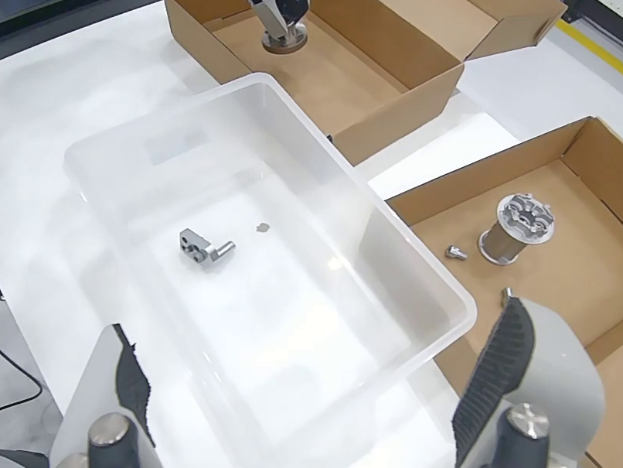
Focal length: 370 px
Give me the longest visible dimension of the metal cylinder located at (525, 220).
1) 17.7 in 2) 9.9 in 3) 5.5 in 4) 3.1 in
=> 4
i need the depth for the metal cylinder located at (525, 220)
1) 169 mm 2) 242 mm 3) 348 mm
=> 3
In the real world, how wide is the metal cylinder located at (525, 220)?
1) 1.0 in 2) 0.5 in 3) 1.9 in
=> 3
